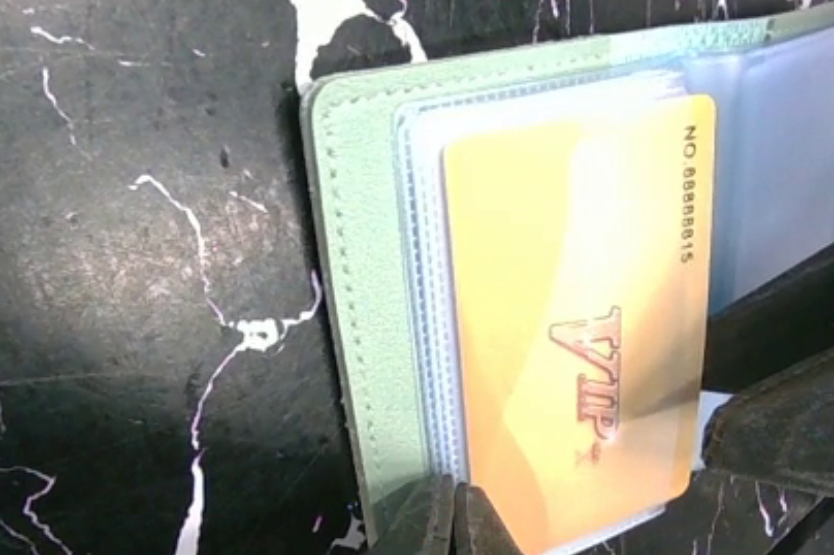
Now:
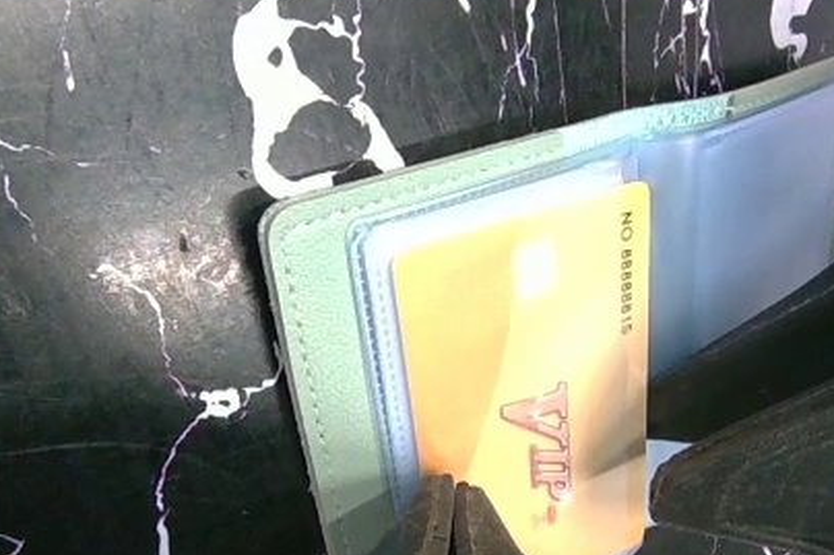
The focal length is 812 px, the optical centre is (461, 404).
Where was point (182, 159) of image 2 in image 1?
[226, 66]
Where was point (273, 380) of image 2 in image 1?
[312, 312]
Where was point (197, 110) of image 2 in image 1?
[241, 14]
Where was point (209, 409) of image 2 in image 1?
[247, 341]
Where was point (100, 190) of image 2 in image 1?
[142, 93]
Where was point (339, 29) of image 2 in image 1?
out of view
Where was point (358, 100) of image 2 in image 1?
[399, 17]
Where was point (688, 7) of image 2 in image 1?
out of view
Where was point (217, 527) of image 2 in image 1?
[252, 469]
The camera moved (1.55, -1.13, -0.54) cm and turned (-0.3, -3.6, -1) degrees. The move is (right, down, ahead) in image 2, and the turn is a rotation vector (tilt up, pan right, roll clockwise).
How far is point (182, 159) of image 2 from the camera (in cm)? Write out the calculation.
In image 1: (226, 66)
Lens distortion: small
Corrected for the turn = (226, 66) rotated by (0.3, 3.6, 1) degrees = (286, 63)
Shift in x = 286 - 182 = 104 px
Pixels from centre = 286 - 461 = -175 px
Depth = (focal length × move right - pixels from centre × move ahead) / shift = (812 × 1.55 - (-175) × (-0.54)) / 104 = (1258.6 - 94.5) / 104 = 1164.1 / 104 = 11.2 cm
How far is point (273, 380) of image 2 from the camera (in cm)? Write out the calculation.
In image 1: (312, 312)
Lens distortion: small
Corrected for the turn = (312, 312) rotated by (0.3, 3.6, 1) degrees = (366, 306)
Shift in x = 366 - 273 = 93 px
Pixels from centre = 366 - 461 = -95 px
Depth = (focal length × move right - pixels from centre × move ahead) / shift = (812 × 1.55 - (-95) × (-0.54)) / 93 = (1258.6 - 51.3) / 93 = 1207.3 / 93 = 13.0 cm
